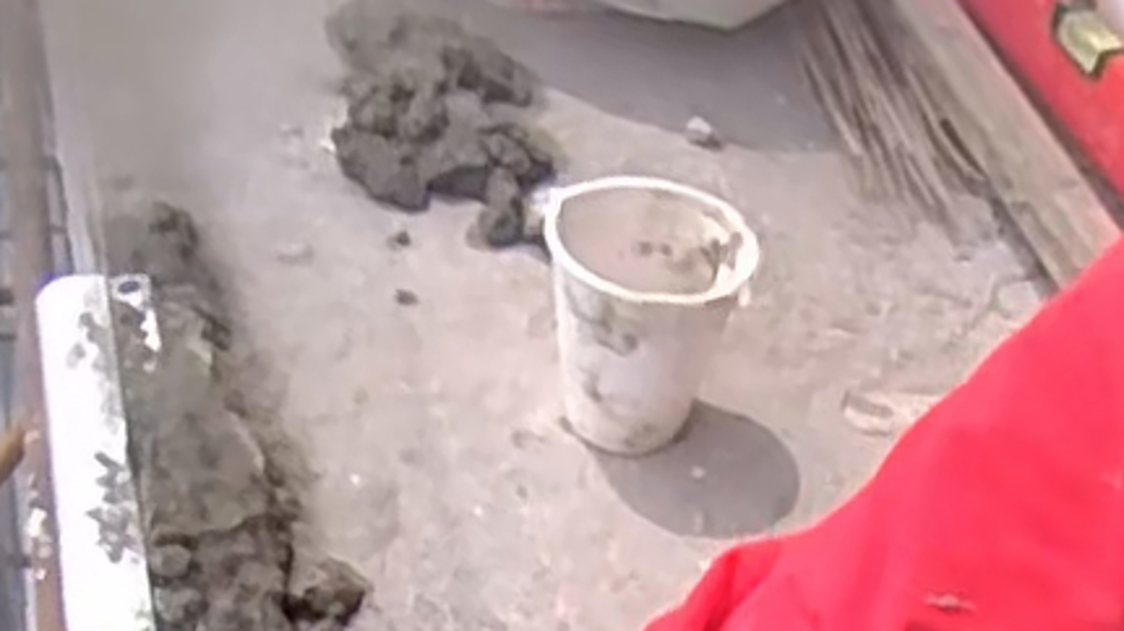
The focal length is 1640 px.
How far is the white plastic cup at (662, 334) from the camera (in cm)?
64.3
